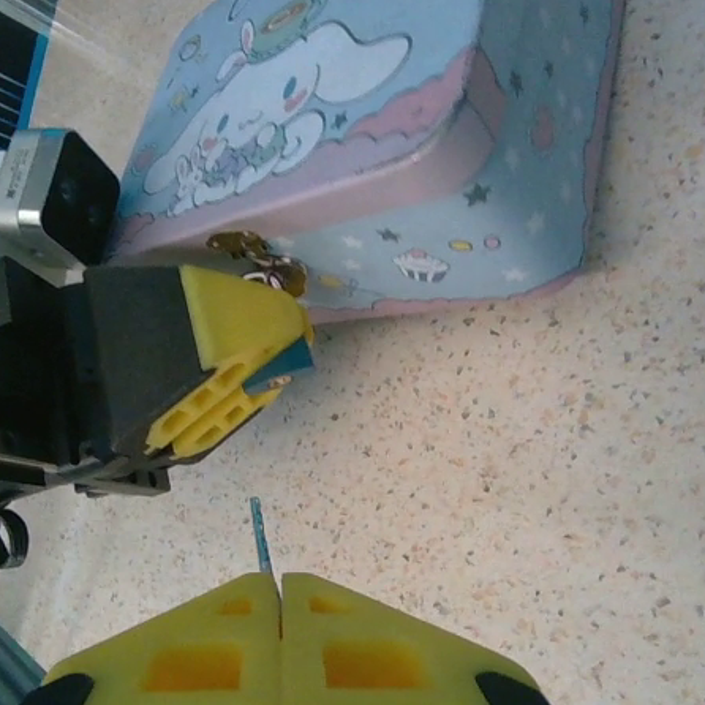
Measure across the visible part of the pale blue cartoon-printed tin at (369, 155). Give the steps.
Real span ≈ 17.7 cm
Endpoints: (131, 155), (599, 155)
Span in the image = 599 − 131 = 468 px
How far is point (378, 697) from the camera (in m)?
0.059
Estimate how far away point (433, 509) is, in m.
0.221
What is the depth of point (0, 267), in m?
0.186
